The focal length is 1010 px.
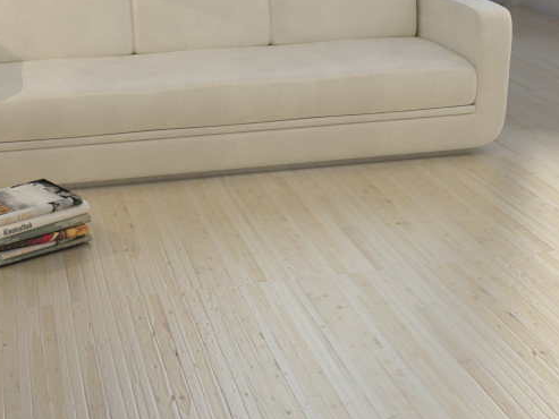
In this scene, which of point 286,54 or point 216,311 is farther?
point 286,54

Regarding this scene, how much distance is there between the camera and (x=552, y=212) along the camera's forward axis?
3.43 meters

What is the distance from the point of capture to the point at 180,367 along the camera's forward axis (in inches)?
95.9

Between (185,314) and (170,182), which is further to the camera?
(170,182)

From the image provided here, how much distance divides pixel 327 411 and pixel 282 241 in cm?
99

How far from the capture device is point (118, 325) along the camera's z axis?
2.64m

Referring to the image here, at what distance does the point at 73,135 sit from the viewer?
355cm

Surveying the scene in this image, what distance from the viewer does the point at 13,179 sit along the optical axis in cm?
355

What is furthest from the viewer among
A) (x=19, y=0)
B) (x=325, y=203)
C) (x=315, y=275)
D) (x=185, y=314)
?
(x=19, y=0)

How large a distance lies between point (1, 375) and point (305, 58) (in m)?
1.99

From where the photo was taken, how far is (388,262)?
9.96 feet

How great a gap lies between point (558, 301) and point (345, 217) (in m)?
0.83

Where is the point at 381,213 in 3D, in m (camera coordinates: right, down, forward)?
(0.34, 0.01, 3.42)

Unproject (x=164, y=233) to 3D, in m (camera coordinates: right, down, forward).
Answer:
(-0.37, 0.08, 3.24)

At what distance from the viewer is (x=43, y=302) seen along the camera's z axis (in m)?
2.76

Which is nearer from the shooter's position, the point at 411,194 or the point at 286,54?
the point at 411,194

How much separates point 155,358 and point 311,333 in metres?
0.41

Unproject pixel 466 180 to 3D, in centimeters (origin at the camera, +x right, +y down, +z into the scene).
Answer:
(68, -11, 373)

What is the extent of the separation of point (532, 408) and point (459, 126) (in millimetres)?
1827

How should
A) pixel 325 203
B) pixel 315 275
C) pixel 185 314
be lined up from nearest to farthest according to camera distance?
pixel 185 314
pixel 315 275
pixel 325 203

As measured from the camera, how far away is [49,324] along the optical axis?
2641 mm

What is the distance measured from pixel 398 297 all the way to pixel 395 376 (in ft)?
1.43

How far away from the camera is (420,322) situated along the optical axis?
2672mm
